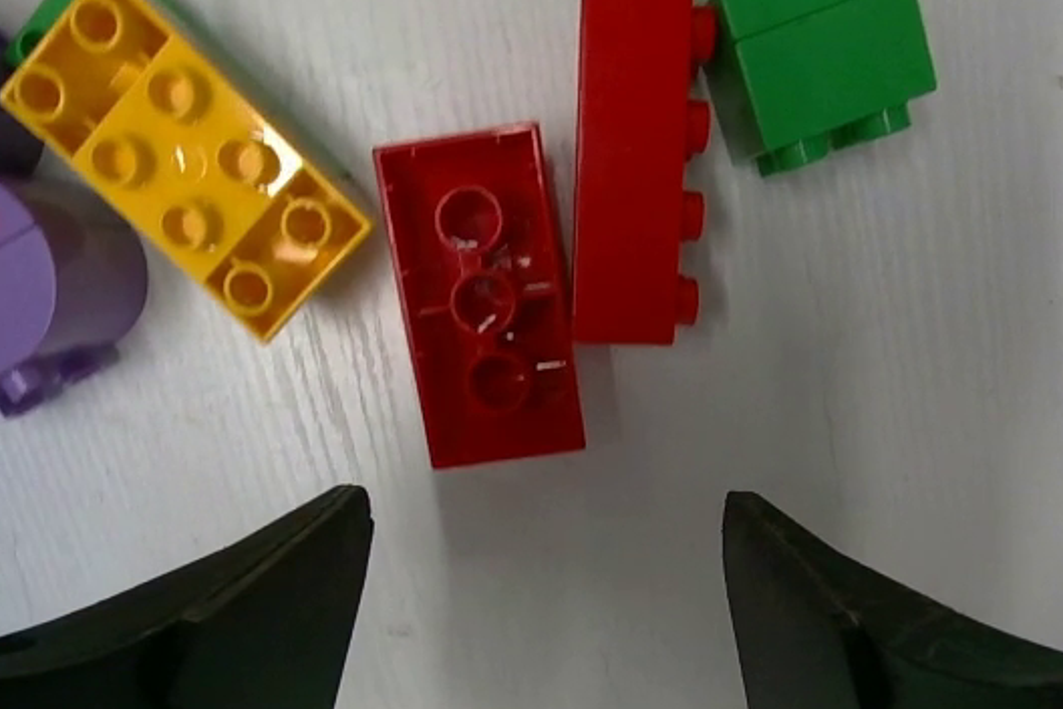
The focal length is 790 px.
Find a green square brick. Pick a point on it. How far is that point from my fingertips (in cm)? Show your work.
Where the fingertips would meet: at (542, 509), depth ~ 14.9 cm
Green square brick: at (808, 89), depth ~ 13.6 cm
Ahead = object depth - fingertip depth = 13.6 - 14.9 = -1.3 cm
Right of the fingertips ~ 4.6 cm
Down from the fingertips ~ -7.4 cm
Total distance = sqrt(ahead**2 + right**2 + down**2) = sqrt((-1.3)**2 + 4.6**2 + (-7.4)**2) = 8.8 cm
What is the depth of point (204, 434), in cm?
18.2
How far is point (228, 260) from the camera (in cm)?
14.7
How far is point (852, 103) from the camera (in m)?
0.136
